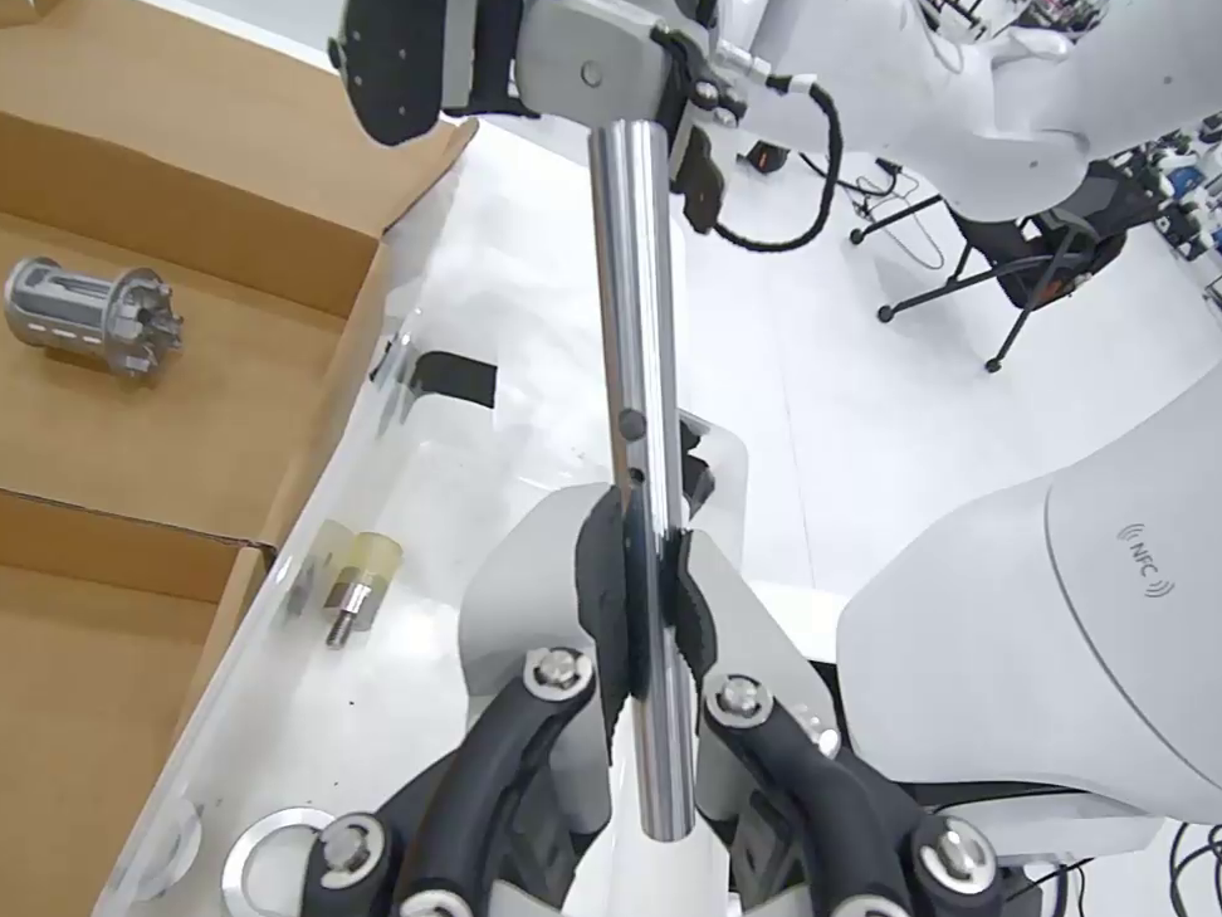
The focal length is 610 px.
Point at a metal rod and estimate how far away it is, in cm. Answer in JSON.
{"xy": [624, 151], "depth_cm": 10.8}
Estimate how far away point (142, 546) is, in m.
0.24
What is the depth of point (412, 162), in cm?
47.9
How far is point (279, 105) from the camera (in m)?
0.44
